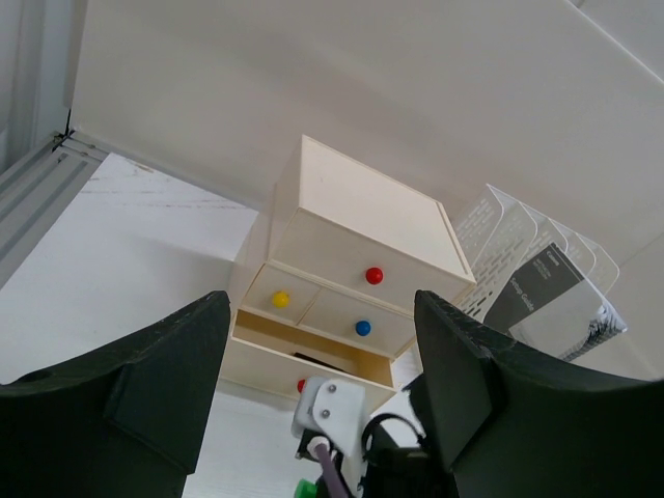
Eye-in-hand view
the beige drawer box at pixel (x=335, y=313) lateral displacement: 0.7 centimetres right
